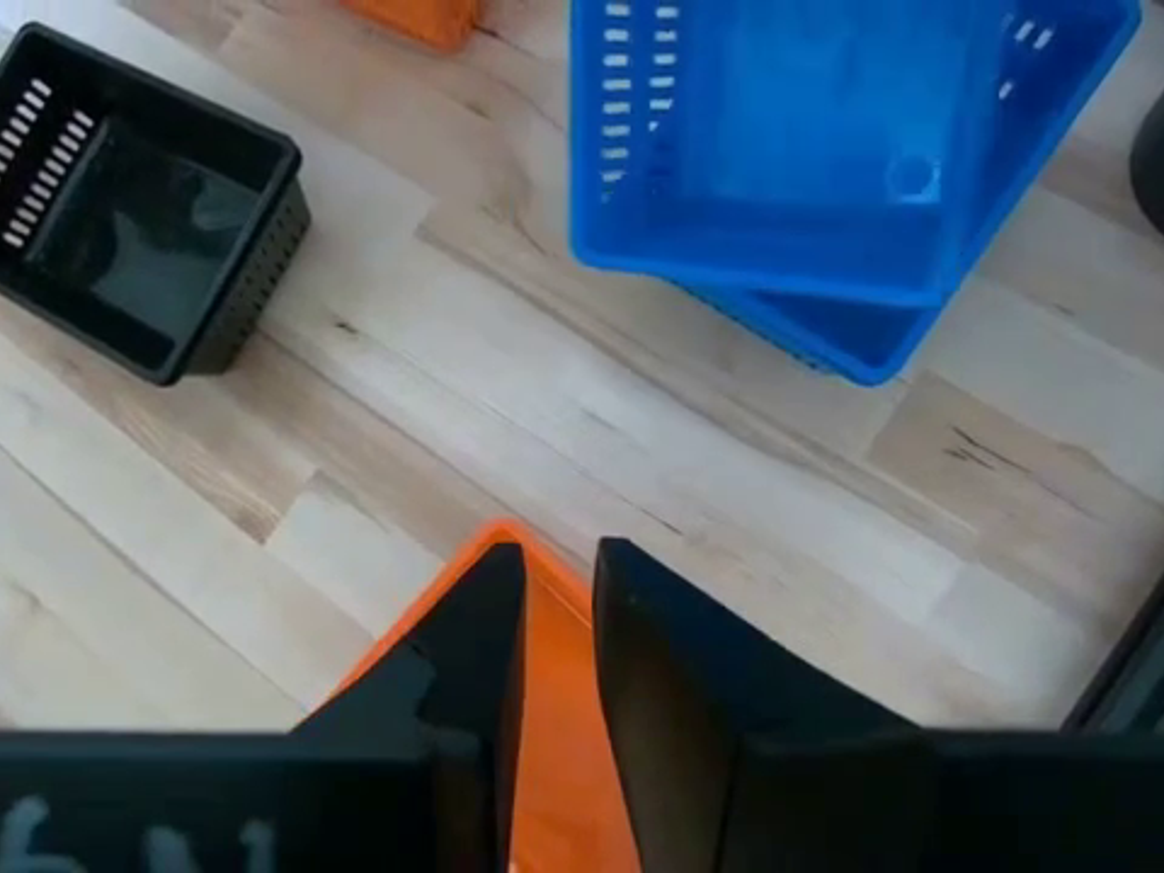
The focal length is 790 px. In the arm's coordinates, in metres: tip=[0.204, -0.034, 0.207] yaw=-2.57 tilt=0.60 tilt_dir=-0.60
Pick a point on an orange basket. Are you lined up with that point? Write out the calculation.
Orange basket: at (568, 803)
Spot straight below the gripper: (643, 584)
Gap right in the image ≈ -0.032 m
Gap up in the image ≈ -0.087 m
Image right, in the arm's axes = (cos(yaw), sin(yaw)) = (cos(-2.57), sin(-2.57)) = (-0.841, -0.541)
Image up, in the arm's axes = (-sin(yaw), cos(yaw)) = (0.541, -0.841)
Move = gap right * image right + gap up * image up = -0.032 * (-0.841, -0.541) + (-0.087) * (0.541, -0.841) = (-0.020, 0.090) m
Goal = tip + move = (0.204, -0.034) + (-0.020, 0.090) = (0.184, 0.056) m
Distance to move = sqrt((-0.020)^2 + 0.090^2) = 0.092 m
Lined up (within 0.02 m)? 0.092 >= 0.02, so no
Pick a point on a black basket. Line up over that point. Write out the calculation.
Black basket: at (112, 202)
Spot straight below the gripper: (643, 584)
Gap right in the image ≈ -0.254 m
Gap up in the image ≈ 0.187 m
Image right, in the arm's axes = (cos(yaw), sin(yaw)) = (cos(-2.57), sin(-2.57)) = (-0.841, -0.541)
Image up, in the arm's axes = (-sin(yaw), cos(yaw)) = (0.541, -0.841)
Move = gap right * image right + gap up * image up = -0.254 * (-0.841, -0.541) + 0.187 * (0.541, -0.841) = (0.315, -0.020) m
Goal = tip + move = (0.204, -0.034) + (0.315, -0.020) = (0.519, -0.054) m
Distance to move = sqrt(0.315^2 + (-0.020)^2) = 0.316 m
Lined up to begin with (within 0.02 m)? 0.316 >= 0.02, so no
